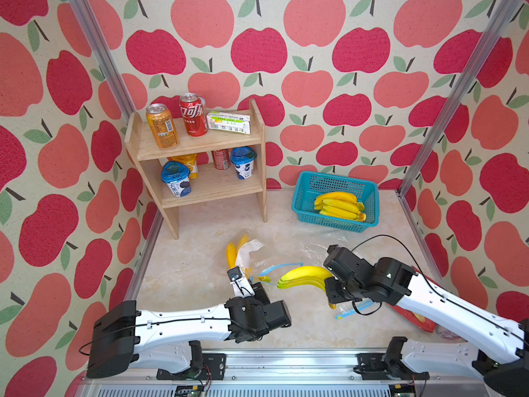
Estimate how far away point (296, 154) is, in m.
1.13
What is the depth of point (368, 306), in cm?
84.6
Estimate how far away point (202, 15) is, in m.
0.75
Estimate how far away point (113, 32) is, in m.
0.77
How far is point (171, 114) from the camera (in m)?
0.70
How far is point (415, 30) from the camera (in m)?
0.78
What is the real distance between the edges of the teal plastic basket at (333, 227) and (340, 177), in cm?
26.0
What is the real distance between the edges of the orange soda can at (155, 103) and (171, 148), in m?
0.12
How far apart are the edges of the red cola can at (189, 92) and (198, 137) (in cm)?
12.6
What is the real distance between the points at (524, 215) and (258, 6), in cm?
94.1
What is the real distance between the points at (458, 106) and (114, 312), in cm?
121.7
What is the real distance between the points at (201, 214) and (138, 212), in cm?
25.7
